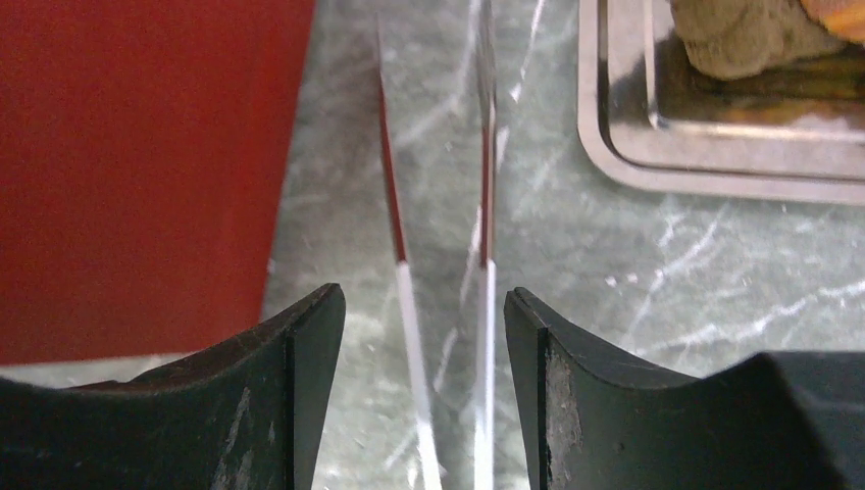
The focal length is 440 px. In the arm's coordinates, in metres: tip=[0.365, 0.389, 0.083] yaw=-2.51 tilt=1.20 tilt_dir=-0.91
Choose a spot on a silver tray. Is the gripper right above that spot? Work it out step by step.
Silver tray: pixel (676, 138)
Where the gripper would land: (440, 328)
Gap right in the image ≈ 0.128 m
Gap up in the image ≈ 0.099 m
Image right, in the arm's axes = (cos(yaw), sin(yaw)) = (cos(-2.51), sin(-2.51)) = (-0.807, -0.590)
Image up, in the arm's axes = (-sin(yaw), cos(yaw)) = (0.590, -0.807)
Move = gap right × image right + gap up × image up = 0.128 × (-0.807, -0.590) + 0.099 × (0.590, -0.807) = (-0.045, -0.155) m
Target = tip + move = (0.365, 0.389) + (-0.045, -0.155) = (0.320, 0.234) m
Length of the move = √((-0.045)² + (-0.155)²) = 0.161 m
Lined up (within 0.02 m)? 0.161 ≥ 0.02, so no
